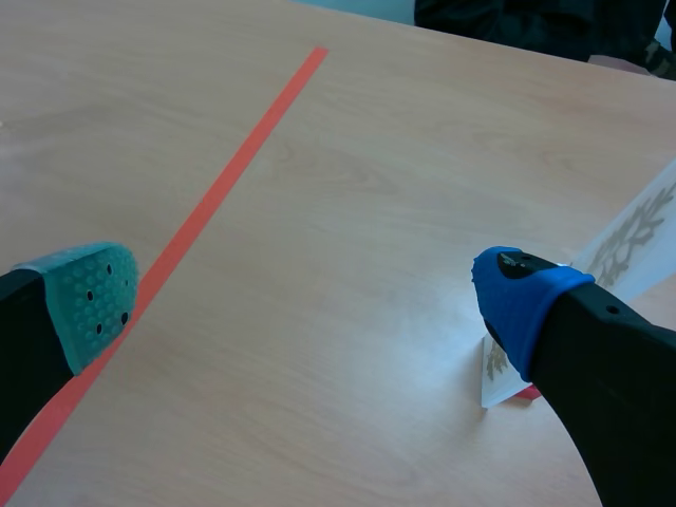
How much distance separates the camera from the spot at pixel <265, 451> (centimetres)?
The depth is 28.7 cm.

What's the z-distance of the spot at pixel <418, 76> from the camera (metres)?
0.513 m or so.

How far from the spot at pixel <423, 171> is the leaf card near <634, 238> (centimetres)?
Best guess: 21.5 cm.

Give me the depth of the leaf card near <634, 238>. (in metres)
The depth is 0.252 m.

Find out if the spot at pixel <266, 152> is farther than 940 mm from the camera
nope

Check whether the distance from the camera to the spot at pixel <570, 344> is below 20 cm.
yep

